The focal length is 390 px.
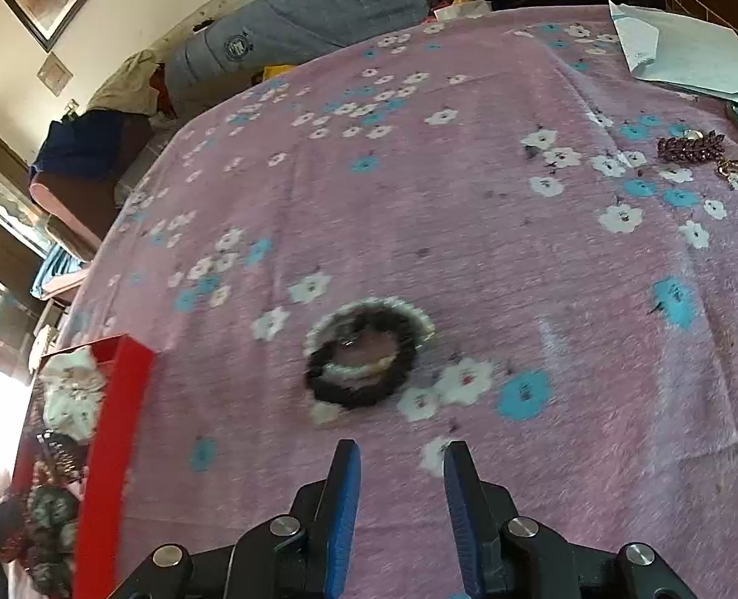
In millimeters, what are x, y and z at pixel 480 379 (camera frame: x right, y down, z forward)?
(50, 36, 169)

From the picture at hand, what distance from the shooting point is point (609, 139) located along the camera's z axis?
0.707 feet

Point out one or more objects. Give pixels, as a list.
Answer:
- pearl bracelet (355, 372)
- purple beaded bracelet (693, 150)

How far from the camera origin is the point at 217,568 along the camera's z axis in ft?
0.197

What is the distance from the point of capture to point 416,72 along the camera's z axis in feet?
1.204

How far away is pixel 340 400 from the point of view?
0.190m

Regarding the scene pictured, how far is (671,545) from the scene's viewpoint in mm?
94

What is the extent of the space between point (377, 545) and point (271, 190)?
0.295 m

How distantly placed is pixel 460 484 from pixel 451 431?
77 millimetres

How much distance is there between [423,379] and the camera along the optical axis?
0.594ft

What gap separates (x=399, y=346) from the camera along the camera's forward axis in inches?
7.49

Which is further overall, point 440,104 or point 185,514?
point 440,104

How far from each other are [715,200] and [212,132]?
1.987ft

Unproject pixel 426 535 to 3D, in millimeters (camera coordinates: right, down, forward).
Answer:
(23, 98, 140)

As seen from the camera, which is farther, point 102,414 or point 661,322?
point 102,414

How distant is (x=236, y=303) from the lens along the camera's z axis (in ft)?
0.889

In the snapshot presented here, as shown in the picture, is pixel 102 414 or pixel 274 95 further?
pixel 274 95

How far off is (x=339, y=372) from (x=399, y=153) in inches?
7.07
